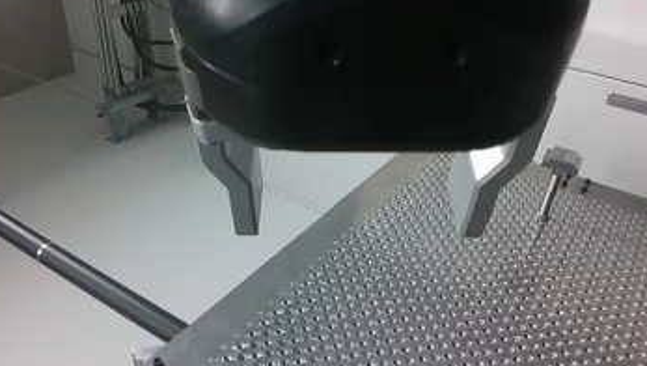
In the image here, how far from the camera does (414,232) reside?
0.771 metres

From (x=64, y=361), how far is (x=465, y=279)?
1.177 m

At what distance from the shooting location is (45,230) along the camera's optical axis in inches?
70.81

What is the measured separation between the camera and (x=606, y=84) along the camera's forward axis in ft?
4.202

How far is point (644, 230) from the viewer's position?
2.679ft

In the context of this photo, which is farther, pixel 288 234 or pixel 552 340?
pixel 288 234

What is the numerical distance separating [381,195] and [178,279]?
1.001m

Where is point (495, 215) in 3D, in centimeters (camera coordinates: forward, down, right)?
(81.9, 4.7, 24.7)

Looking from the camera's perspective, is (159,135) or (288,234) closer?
(288,234)

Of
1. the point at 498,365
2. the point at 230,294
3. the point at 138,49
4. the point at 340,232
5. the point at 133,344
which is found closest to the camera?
the point at 498,365

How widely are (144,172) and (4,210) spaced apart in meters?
0.476

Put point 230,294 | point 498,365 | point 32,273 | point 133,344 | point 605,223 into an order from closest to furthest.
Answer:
point 498,365 → point 230,294 → point 605,223 → point 133,344 → point 32,273

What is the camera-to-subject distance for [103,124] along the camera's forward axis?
2.421 metres

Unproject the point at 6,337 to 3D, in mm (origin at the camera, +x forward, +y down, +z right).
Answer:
(1498, 410, -844)

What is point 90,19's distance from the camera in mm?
2507

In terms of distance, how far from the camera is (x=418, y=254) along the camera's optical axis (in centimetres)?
73.2

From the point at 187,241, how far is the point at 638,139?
1.288 meters

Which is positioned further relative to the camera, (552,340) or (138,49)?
(138,49)

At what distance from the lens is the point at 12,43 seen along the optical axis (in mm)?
2486

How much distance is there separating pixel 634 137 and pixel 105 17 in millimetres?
1768

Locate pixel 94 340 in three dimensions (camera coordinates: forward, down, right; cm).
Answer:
(151.0, 42.3, -61.5)

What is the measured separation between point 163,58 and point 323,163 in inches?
35.31

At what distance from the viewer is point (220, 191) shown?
205.7 centimetres
